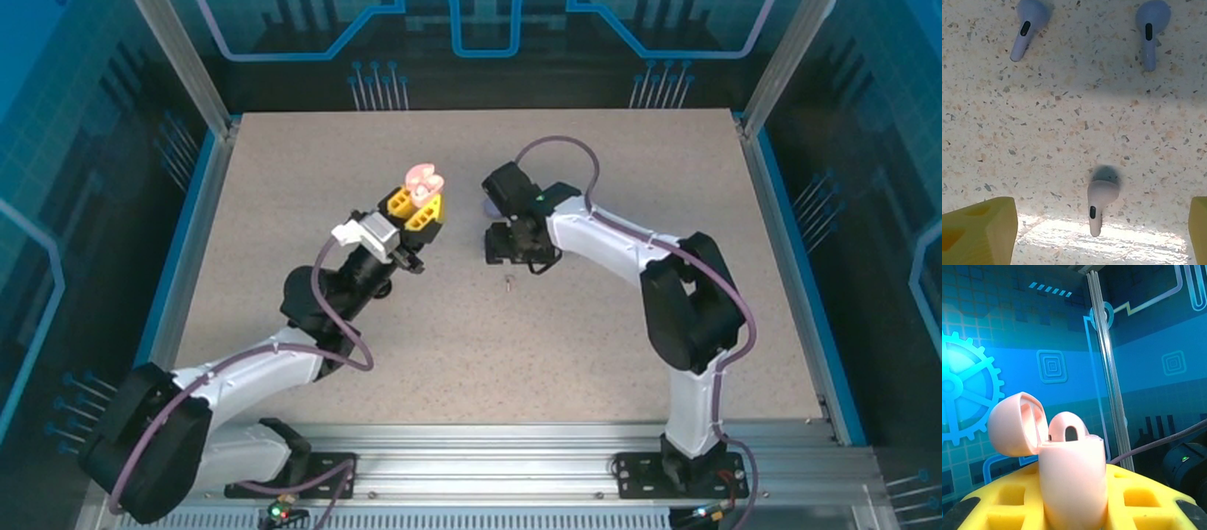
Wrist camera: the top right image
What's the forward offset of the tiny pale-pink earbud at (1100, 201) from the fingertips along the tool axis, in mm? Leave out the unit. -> 43
